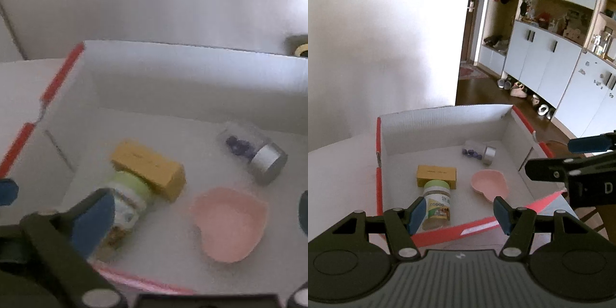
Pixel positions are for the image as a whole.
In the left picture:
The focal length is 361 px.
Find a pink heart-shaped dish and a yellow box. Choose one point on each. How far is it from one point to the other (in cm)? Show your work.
Pink heart-shaped dish: pixel (228, 223), depth ~ 30.8 cm
Yellow box: pixel (149, 168), depth ~ 33.7 cm
Gap across the image ~ 8.7 cm
Depth gap = 33.7 - 30.8 = 2.9 cm
Total distance = sqrt(gap across the image**2 + depth gap**2) = sqrt(8.7**2 + 2.9**2) = 9.2 cm
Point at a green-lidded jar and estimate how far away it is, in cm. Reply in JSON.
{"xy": [130, 198], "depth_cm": 30.7}
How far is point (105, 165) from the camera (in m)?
0.382
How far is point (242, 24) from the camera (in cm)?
120.6
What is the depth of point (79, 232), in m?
0.100
